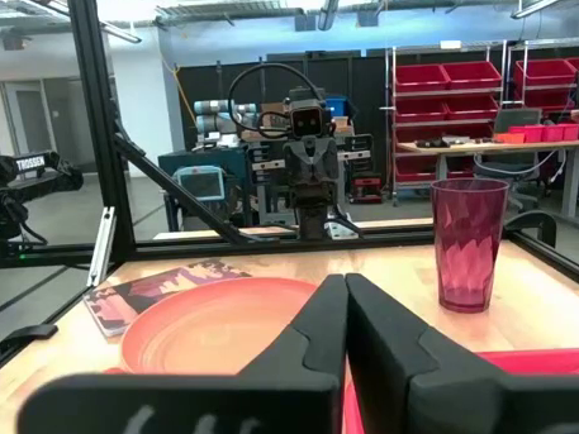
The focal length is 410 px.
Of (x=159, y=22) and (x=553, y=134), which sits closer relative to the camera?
(x=553, y=134)

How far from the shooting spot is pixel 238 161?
114.50 inches

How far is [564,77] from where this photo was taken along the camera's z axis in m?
4.258

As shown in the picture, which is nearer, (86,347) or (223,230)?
(86,347)

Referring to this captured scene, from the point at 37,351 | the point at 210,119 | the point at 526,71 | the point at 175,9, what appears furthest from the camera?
the point at 175,9

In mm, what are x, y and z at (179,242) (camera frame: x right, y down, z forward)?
(-222, 51, 836)

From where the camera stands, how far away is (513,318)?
48.1 cm

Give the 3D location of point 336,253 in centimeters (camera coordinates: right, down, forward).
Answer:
(8.6, 6.6, 73.9)

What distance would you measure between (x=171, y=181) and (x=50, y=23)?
18.856 ft

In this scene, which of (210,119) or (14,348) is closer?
(14,348)

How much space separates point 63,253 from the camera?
822 mm

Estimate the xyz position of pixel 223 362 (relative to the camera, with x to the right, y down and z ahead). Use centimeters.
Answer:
(-7.0, 15.5, 43.5)

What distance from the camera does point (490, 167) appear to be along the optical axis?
140.87 inches

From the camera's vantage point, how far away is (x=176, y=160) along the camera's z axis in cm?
291.4

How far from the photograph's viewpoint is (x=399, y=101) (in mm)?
4414

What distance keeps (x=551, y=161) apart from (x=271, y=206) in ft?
8.571

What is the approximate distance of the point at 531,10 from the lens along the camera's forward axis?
4.771 metres

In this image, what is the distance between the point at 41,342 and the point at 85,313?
0.238 ft

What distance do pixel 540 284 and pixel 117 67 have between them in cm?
576.9

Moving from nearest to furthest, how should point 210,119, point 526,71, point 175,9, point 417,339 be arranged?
point 417,339, point 210,119, point 526,71, point 175,9

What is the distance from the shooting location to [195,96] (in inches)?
186.33

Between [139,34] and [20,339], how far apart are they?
18.551 ft

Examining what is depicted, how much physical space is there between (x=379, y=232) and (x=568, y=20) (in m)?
5.578
